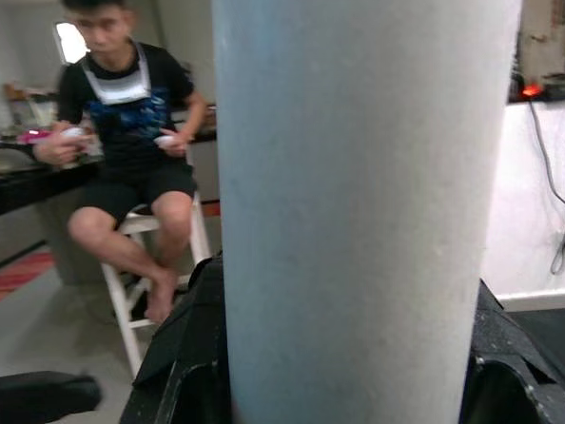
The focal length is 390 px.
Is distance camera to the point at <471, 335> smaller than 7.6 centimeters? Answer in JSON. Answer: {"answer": true}
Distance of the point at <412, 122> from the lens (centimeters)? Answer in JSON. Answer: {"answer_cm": 4.9}
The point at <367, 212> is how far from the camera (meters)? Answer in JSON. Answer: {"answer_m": 0.052}
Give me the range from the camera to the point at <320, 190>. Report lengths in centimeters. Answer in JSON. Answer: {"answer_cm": 5.2}
